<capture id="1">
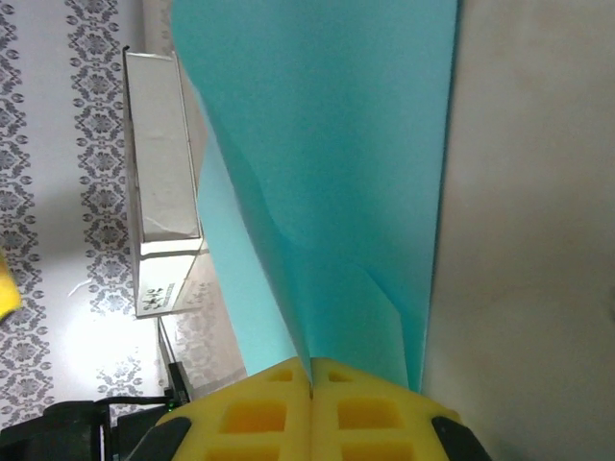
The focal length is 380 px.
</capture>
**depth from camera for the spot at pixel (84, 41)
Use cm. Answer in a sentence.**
The spot at pixel (84, 41) lies at roughly 56.9 cm from the camera.

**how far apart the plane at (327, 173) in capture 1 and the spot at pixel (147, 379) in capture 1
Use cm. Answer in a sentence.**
The plane at (327, 173) in capture 1 and the spot at pixel (147, 379) in capture 1 are 70.5 cm apart.

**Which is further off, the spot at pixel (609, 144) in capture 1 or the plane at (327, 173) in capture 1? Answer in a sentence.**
Given the spot at pixel (609, 144) in capture 1 and the plane at (327, 173) in capture 1, the farther one from the lens is the plane at (327, 173) in capture 1.

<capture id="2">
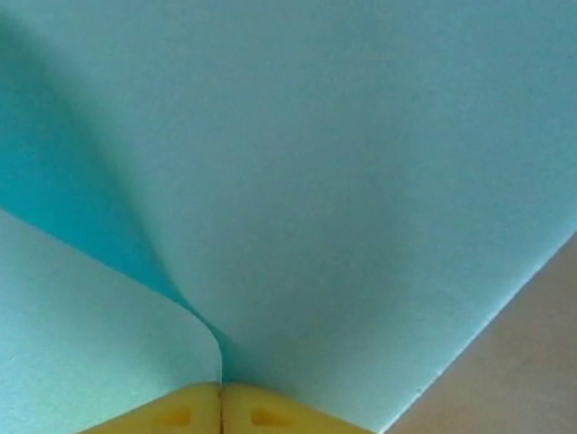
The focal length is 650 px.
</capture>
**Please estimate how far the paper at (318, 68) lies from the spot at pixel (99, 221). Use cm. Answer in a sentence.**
In the real scene, the paper at (318, 68) and the spot at pixel (99, 221) are separated by 3.8 cm, point to point.

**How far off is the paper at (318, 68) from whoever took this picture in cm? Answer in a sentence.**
By my estimate, the paper at (318, 68) is 7.6 cm from the camera.

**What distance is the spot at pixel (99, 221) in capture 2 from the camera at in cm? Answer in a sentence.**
The spot at pixel (99, 221) in capture 2 lies at roughly 9.0 cm from the camera.

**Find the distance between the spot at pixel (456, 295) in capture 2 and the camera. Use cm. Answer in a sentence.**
The spot at pixel (456, 295) in capture 2 appears at a camera distance of 8.0 cm.

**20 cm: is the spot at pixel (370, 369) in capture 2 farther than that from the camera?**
no

